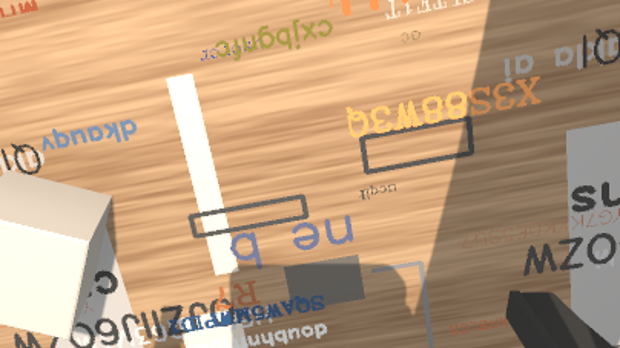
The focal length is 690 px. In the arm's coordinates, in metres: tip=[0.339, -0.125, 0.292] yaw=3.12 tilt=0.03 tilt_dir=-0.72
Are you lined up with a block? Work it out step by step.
Block: at (32, 252)
Where the gripper would land: (251, 52)
Offset right in the image ≈ -0.087 m
Offset up in the image ≈ -0.070 m
Image right, in the arm's axes = (cos(yaw), sin(yaw)) = (cos(3.12), sin(3.12)) = (-1.000, 0.022)
Image up, in the arm's axes = (-sin(yaw), cos(yaw)) = (-0.022, -1.000)
Move = offset right · image right + offset up · image up = -0.087 · (-1.000, 0.022) + (-0.070) · (-0.022, -1.000) = (0.089, 0.068) m
New position = tip + move = (0.339, -0.125) + (0.089, 0.068) = (0.428, -0.057) m
Length of the move = √(0.089² + 0.068²) = 0.112 m
Lined up (within 0.02 m)? 0.112 ≥ 0.02, so no
